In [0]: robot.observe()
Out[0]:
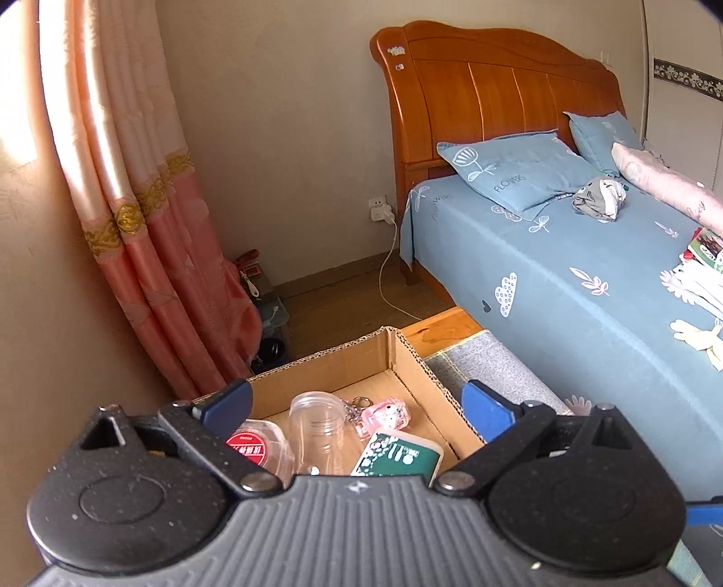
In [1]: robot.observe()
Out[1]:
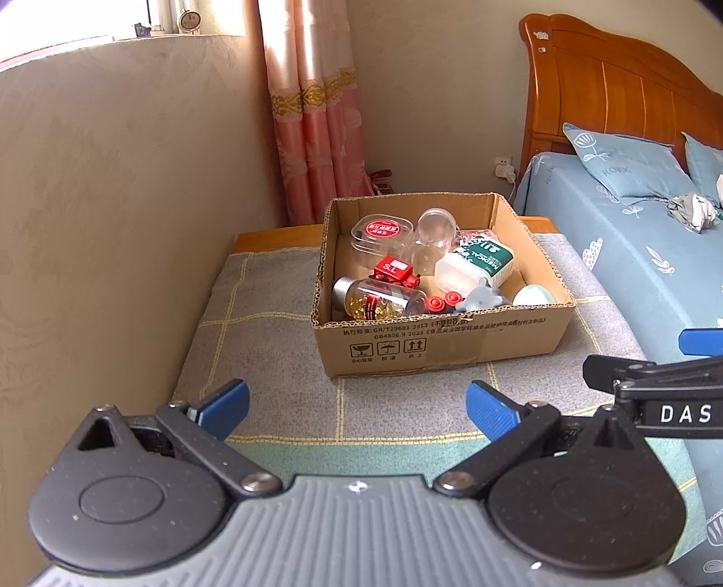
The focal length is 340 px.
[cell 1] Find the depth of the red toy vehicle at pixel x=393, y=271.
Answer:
Roughly 37.3 cm.
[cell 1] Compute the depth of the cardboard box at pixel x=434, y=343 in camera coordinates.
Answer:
Estimated at 30.0 cm.
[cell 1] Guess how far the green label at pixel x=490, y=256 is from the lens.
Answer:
That's 35.8 cm.
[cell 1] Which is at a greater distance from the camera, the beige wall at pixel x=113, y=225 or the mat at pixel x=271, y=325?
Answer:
My answer is the mat.
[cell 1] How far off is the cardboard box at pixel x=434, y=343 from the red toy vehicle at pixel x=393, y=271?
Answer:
Close to 10.7 cm.
